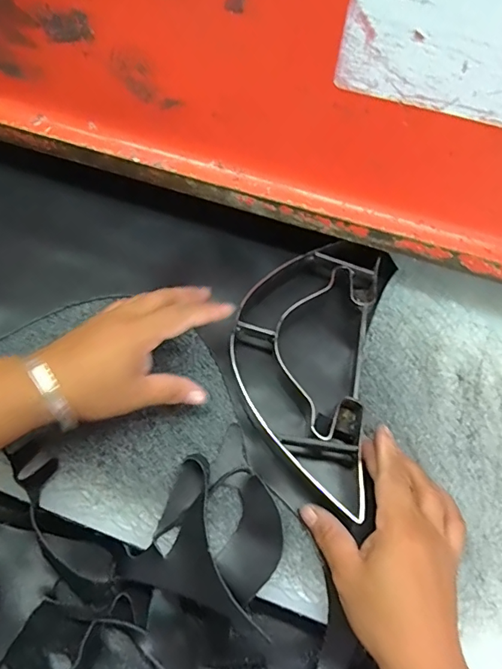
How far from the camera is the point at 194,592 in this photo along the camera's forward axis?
0.338m

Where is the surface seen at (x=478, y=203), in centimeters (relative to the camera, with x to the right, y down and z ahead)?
(18.2, -10.5, 38.1)

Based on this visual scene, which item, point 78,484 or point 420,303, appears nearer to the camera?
point 78,484

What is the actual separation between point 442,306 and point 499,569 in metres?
0.228

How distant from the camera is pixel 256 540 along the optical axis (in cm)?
35.4

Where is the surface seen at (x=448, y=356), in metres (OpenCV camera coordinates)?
(0.180, 0.020, 0.433)

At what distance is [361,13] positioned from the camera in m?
0.295

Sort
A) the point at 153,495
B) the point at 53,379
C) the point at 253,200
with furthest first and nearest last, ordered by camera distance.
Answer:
the point at 253,200, the point at 153,495, the point at 53,379

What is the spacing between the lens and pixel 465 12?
27.7cm

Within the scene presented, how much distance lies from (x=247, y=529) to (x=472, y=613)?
17.0 cm

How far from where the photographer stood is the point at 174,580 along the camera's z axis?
34.2cm

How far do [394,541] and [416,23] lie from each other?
32.3 cm

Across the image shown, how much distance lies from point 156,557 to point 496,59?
1.319ft

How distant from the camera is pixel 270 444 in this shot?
0.391m

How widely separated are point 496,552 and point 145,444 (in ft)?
0.924

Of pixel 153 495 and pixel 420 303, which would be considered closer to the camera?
pixel 153 495

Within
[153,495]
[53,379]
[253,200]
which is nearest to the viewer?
[53,379]

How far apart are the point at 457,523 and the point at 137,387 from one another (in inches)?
9.87

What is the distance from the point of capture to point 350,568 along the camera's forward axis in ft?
1.020

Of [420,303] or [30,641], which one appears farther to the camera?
[420,303]

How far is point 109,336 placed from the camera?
0.333m

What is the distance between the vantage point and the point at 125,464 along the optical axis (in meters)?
0.377

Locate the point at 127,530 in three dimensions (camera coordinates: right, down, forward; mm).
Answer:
(-92, 146, 355)
